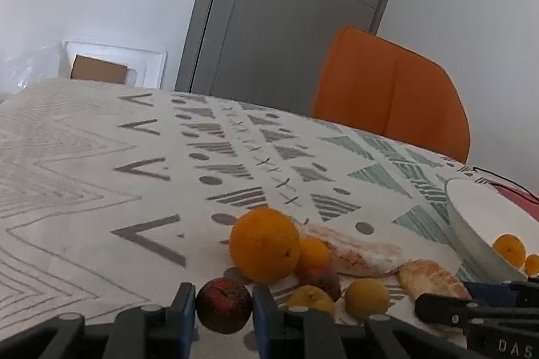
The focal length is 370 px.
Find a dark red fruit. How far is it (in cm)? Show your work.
Position in the image: (223, 300)
Opposite edges: (224, 278), (224, 334)
Span in the image = 334 - 278 = 56 px
True span: about 2.1 cm
Depth = focal length * true span / span in the image = 370 * 2.1 / 56 = 13.9 cm
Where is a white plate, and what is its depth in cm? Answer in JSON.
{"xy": [479, 214], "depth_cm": 36.4}
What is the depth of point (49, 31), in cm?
137.9
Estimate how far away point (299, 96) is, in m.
1.738
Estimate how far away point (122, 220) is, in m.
0.224
